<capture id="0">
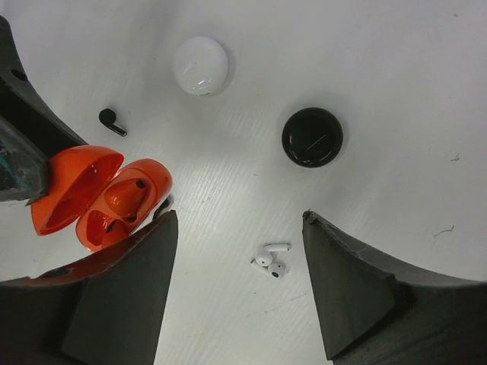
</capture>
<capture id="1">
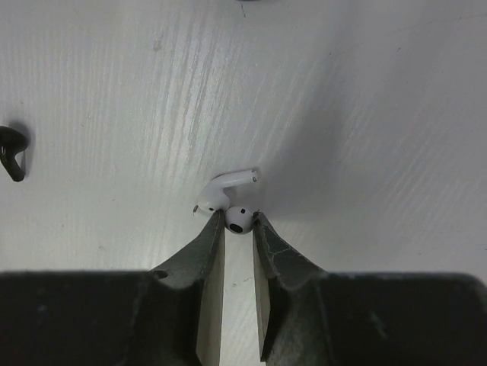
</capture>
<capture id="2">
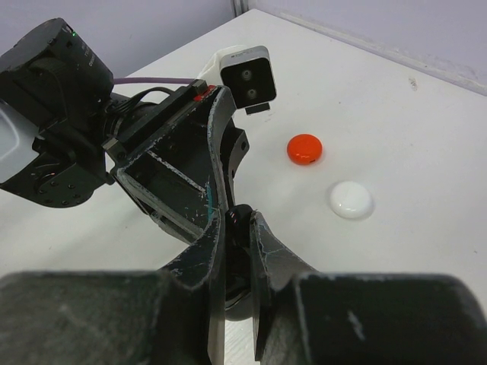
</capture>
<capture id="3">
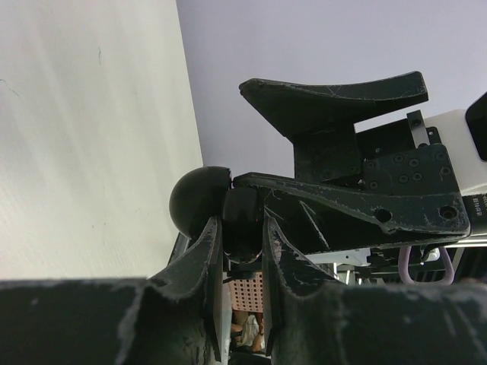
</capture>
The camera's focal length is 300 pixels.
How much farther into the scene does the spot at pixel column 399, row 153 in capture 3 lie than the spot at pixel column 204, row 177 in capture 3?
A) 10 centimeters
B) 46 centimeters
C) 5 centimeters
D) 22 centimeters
C
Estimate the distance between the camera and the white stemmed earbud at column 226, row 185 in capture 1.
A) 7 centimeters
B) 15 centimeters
B
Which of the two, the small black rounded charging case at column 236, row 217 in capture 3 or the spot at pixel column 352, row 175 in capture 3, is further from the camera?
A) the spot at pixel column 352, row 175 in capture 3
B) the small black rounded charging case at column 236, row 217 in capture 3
A
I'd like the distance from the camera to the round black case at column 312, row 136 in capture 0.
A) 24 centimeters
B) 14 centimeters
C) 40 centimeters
A
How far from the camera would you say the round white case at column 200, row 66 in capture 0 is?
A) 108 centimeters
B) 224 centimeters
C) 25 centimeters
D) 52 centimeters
C
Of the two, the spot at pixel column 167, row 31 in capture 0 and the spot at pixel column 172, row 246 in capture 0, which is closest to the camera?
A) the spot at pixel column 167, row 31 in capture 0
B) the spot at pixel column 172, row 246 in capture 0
B
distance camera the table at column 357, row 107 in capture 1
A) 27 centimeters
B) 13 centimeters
B
